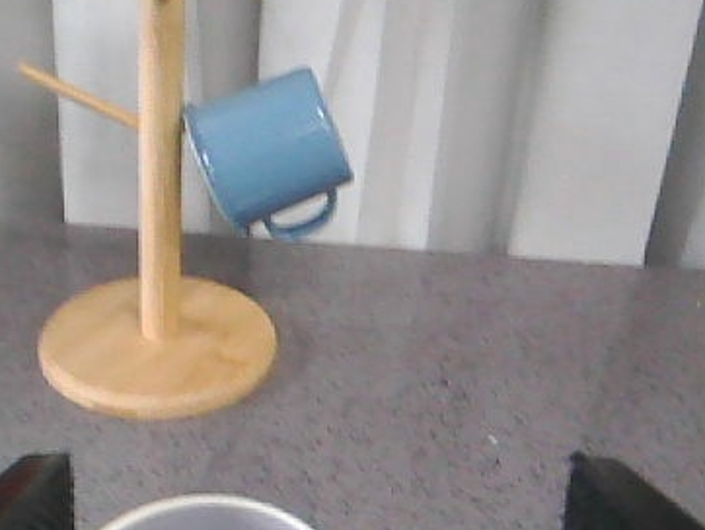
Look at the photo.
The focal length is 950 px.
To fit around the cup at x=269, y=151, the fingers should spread 0.068m.
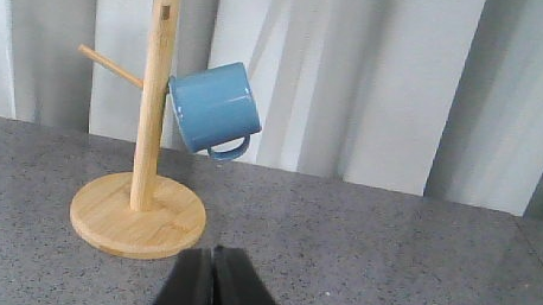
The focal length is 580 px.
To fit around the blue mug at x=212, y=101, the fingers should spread 0.068m.
